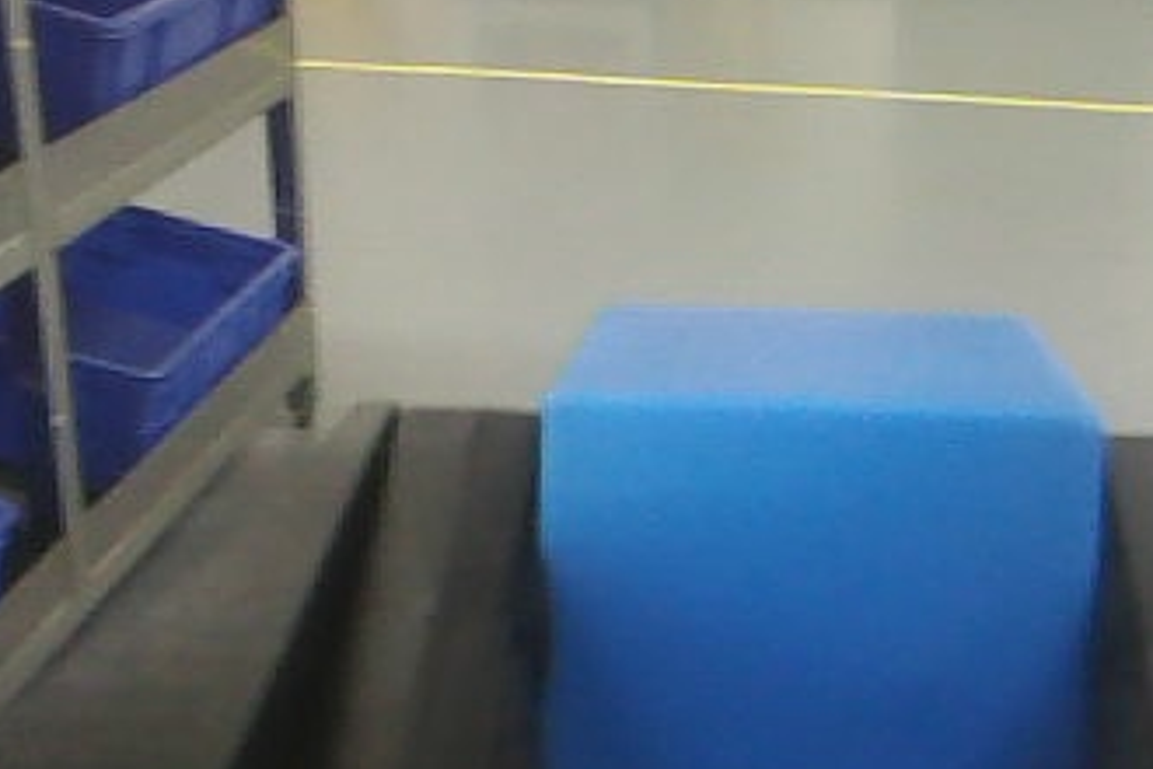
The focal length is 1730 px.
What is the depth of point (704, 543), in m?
0.098
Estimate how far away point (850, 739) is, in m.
0.100
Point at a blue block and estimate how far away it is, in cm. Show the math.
Position in the image: (826, 515)
Edges: (556, 617), (1086, 632)
Apparent size = sqrt((1086 - 556)**2 + (632 - 617)**2) = 530 px
Real size ~ 3.0 cm
Distance = focal length * real size / apparent size = 1730 * 3.0 / 530 = 9.8 cm
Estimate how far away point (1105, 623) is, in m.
0.097
